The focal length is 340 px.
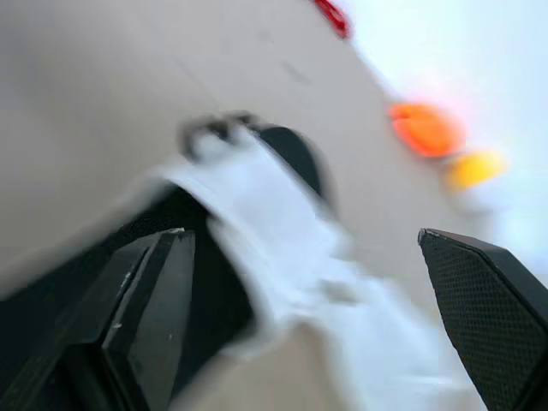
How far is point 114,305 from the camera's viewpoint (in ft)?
0.200

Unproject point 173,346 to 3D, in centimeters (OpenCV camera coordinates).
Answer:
(-2.3, 3.2, 7.7)

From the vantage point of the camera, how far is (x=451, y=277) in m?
0.086

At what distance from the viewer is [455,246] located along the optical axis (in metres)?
0.084

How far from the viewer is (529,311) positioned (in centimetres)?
6.0

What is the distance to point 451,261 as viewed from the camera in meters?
0.086

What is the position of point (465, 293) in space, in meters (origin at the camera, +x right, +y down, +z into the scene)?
(0.045, 0.020, 0.079)

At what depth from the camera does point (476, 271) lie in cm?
7.5

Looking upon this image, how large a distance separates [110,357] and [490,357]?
2.93 inches

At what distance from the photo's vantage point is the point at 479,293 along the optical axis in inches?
2.90

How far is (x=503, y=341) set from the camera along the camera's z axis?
0.066 m

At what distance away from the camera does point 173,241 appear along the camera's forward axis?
81mm

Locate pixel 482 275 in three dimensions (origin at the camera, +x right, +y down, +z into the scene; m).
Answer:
(0.045, 0.015, 0.072)
